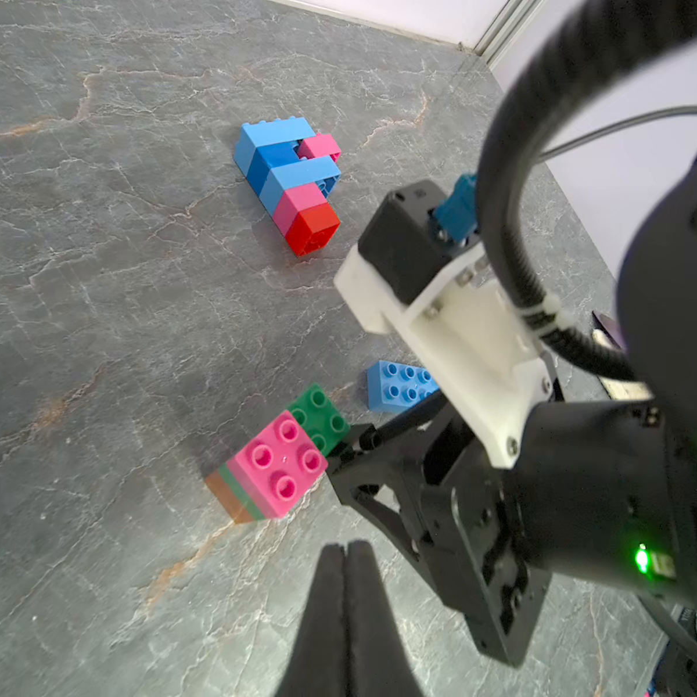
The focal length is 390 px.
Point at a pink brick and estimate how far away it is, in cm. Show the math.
Position in the image: (279, 466)
Edge pixels: (248, 495), (310, 440)
Span in pixels = sqrt((310 - 248)**2 + (495 - 440)**2) = 83 px
Physical span ~ 3.4 cm
Distance = focal length * physical span / span in pixels = 390 * 3.4 / 83 = 16.0 cm
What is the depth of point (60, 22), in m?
0.297
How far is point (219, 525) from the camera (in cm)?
22.2
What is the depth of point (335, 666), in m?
0.061
